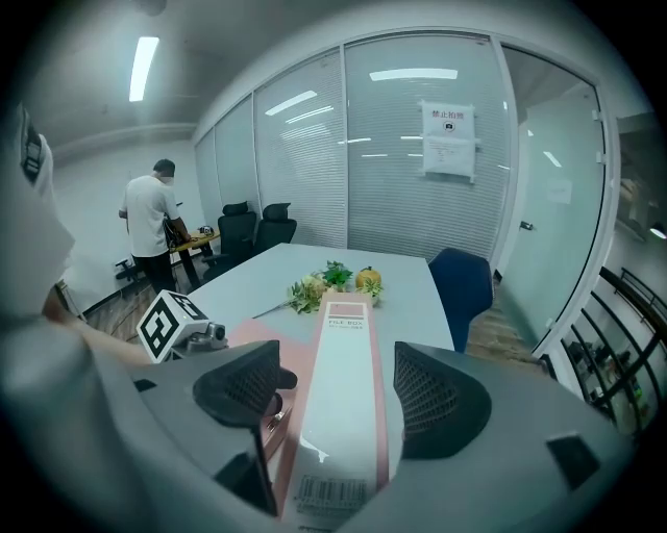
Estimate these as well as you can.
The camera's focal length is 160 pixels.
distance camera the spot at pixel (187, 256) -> 158 cm.
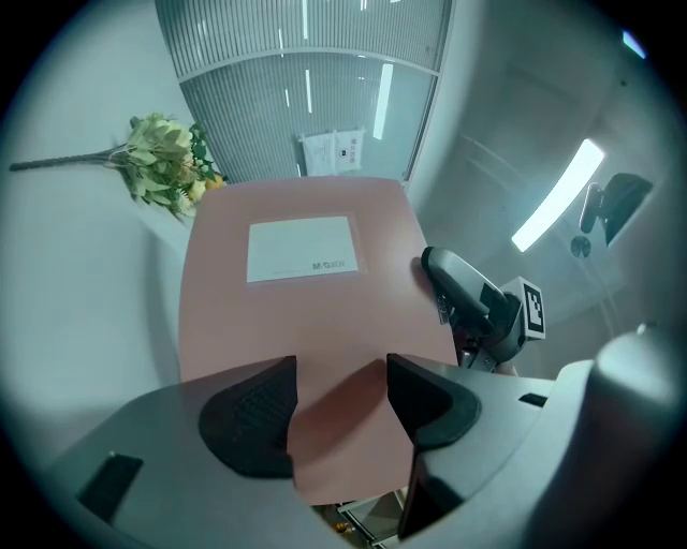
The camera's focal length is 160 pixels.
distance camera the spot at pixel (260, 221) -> 12 cm.
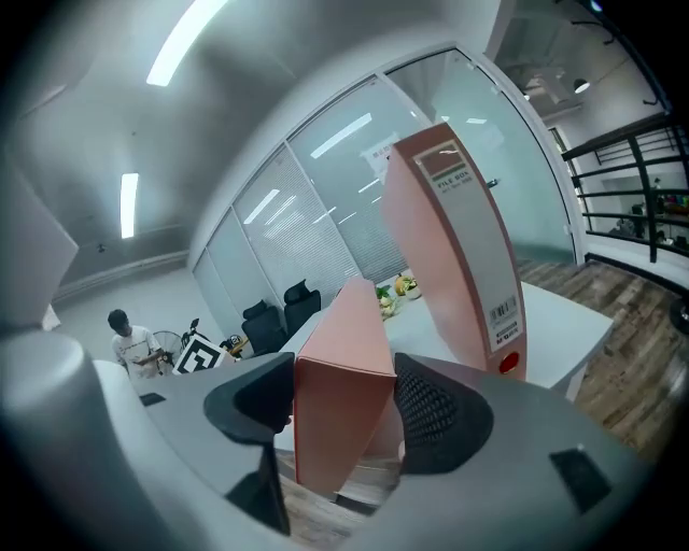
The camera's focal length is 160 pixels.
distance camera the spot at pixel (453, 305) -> 17 cm.
